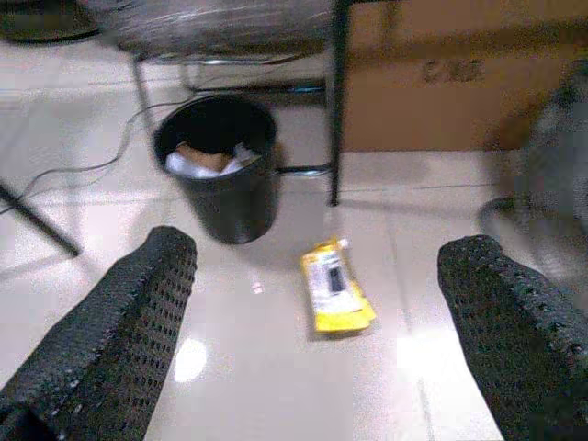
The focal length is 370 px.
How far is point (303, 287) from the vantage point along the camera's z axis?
820mm

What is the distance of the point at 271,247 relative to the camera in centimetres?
88.6

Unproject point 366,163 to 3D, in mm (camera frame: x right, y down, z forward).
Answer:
(203, -145, 1003)

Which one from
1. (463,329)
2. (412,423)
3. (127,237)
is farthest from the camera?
(127,237)

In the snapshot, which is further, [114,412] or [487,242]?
[487,242]

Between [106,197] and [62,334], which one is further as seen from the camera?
[106,197]

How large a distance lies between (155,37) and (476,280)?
0.78m

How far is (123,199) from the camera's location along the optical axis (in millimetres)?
1016

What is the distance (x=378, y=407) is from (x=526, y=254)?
1.509ft

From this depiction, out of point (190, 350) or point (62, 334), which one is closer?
point (62, 334)

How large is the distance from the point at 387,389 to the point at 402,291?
200mm

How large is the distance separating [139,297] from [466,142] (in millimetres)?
1058

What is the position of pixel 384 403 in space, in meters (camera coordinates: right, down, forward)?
(0.171, 0.340, 0.673)

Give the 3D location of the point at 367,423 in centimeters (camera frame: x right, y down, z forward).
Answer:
(13.7, 36.7, 65.8)

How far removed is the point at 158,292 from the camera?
0.08 meters

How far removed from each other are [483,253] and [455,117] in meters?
0.93

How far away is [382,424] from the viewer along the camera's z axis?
25.77 inches

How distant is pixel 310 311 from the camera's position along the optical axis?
0.78 metres

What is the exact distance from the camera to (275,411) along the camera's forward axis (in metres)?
0.68

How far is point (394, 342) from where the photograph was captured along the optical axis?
0.73 m

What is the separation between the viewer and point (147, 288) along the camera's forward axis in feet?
0.24

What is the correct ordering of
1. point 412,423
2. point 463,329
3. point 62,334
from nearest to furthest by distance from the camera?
point 62,334 → point 463,329 → point 412,423

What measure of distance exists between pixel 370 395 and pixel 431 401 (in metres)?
0.11
